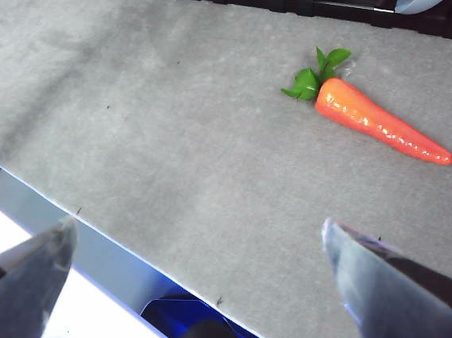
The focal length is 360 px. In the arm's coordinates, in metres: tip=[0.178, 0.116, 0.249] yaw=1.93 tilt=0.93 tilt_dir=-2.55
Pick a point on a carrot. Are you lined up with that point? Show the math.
Carrot: pixel (341, 102)
Spot straight below the gripper: (277, 312)
Gap right in the picture ~ 0.089 m
Gap up in the picture ~ 0.191 m
Picture right, in the arm's axes = (cos(yaw), sin(yaw)) = (cos(1.93), sin(1.93)) = (-0.352, 0.936)
Picture up, in the arm's axes = (-sin(yaw), cos(yaw)) = (-0.936, -0.352)
Move = gap right * picture right + gap up * picture up = 0.089 * (-0.352, 0.936) + 0.191 * (-0.936, -0.352) = (-0.210, 0.016) m
New position = tip + move = (0.178, 0.116) + (-0.210, 0.016) = (-0.032, 0.132) m
Distance to move = sqrt((-0.210)**2 + 0.016**2) = 0.211 m
Lined up (within 0.02 m)? 0.211 >= 0.02, so no
